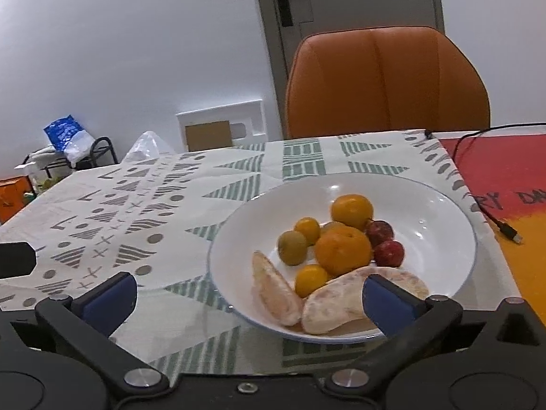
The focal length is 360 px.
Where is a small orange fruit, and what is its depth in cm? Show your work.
Pixel: (341, 251)
Edge pixels: (316, 260), (368, 240)
Span in pixels = sqrt((368 - 316)^2 + (260 - 240)^2) = 56 px
Physical span: about 4.1 cm
Depth = focal length * physical span / span in pixels = 360 * 4.1 / 56 = 26.4 cm
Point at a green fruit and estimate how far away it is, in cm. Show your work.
Pixel: (291, 245)
Edge pixels: (292, 230), (292, 265)
Span in pixels = 265 - 230 = 35 px
Physical span: about 2.9 cm
Depth = focal length * physical span / span in pixels = 360 * 2.9 / 35 = 29.8 cm
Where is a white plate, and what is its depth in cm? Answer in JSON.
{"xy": [433, 229], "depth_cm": 26.5}
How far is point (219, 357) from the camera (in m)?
0.223
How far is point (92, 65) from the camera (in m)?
1.795
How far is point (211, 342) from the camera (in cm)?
23.6
